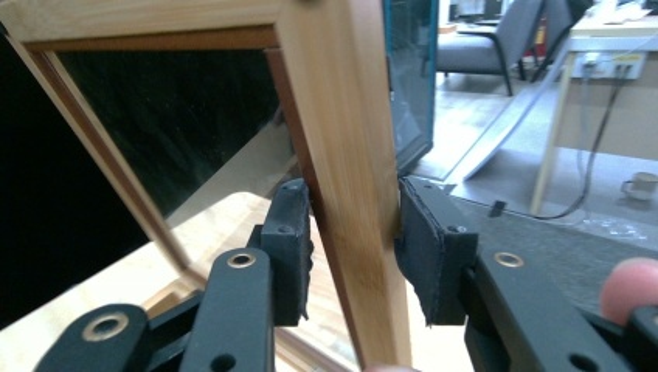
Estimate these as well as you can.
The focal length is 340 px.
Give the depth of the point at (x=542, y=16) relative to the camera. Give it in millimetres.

The estimated depth of the point at (x=542, y=16) from the camera is 2907 mm.

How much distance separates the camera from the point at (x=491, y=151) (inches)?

In this image, the depth of the point at (x=491, y=151) is roughly 75 in.

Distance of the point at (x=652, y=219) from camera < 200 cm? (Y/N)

Y

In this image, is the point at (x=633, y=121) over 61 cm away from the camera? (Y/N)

Y

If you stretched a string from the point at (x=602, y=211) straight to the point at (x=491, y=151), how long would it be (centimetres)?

The segment joining the point at (x=602, y=211) and the point at (x=491, y=151) has a length of 60 cm.

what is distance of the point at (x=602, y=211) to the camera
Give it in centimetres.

Seen from the camera, the point at (x=602, y=211) lies at a depth of 148 cm.

